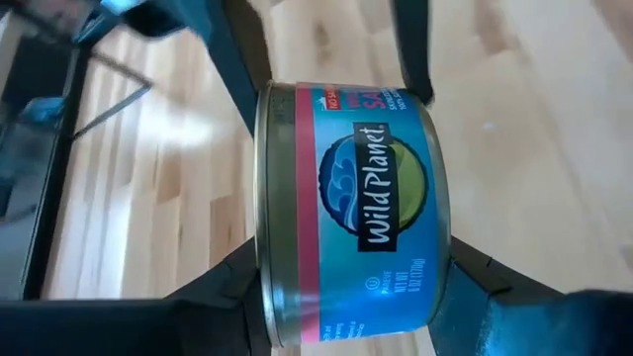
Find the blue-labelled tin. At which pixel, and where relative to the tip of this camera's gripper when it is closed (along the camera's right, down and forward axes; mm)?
(346,213), offset (-3, -11, -34)

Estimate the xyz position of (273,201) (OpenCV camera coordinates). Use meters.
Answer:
(-0.010, 0.005, 0.075)

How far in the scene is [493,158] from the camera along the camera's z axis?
0.18 m

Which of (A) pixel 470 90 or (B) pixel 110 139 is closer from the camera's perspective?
(A) pixel 470 90

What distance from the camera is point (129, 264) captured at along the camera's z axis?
13.63 inches

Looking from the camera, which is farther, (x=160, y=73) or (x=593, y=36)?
(x=160, y=73)

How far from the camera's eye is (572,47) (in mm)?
177

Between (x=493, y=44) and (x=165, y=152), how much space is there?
33.4cm

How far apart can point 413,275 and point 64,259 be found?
51.0cm

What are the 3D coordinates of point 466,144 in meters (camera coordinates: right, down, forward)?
(0.090, -0.022, 0.194)

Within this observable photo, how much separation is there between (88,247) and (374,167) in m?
0.45

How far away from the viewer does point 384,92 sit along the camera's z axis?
95 millimetres

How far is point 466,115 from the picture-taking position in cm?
19.8

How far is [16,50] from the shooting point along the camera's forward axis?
313 millimetres

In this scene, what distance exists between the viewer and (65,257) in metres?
0.43

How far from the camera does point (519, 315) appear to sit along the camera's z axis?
52 mm

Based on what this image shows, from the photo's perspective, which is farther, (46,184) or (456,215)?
(46,184)

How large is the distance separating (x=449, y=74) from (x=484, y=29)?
0.04 metres
